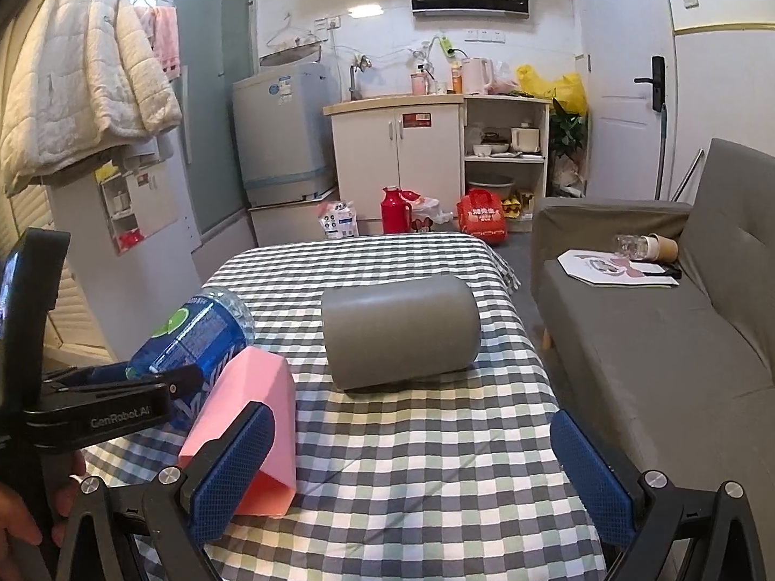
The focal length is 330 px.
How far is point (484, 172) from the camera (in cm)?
180.3
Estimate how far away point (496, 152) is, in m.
1.716
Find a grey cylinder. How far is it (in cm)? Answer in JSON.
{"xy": [397, 331], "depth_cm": 20.3}
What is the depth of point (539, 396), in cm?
21.2
